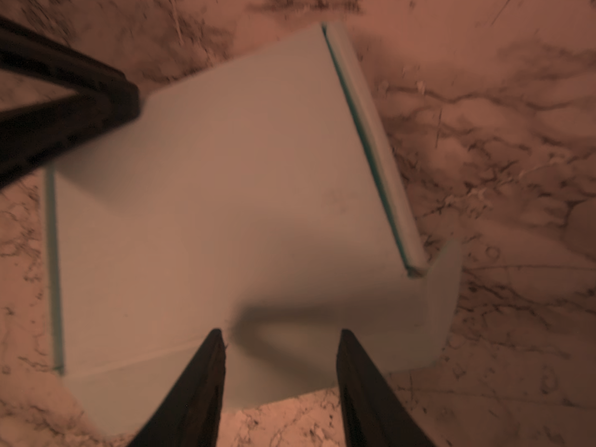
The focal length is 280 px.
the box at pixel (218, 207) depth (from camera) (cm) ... 11
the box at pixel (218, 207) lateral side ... left
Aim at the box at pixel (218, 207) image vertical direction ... up
